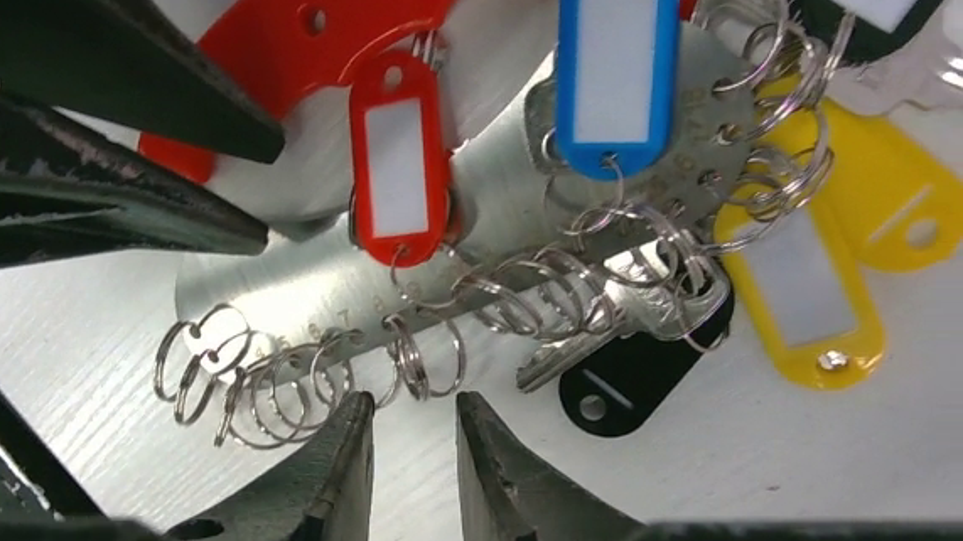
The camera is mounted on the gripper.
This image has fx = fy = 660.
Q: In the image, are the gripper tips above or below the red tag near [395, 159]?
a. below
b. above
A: a.
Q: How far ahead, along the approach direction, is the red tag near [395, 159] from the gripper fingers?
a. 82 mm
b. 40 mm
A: b.
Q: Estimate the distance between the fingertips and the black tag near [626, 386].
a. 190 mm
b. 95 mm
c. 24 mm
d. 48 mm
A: d.
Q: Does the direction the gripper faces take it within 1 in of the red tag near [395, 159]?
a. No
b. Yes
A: a.
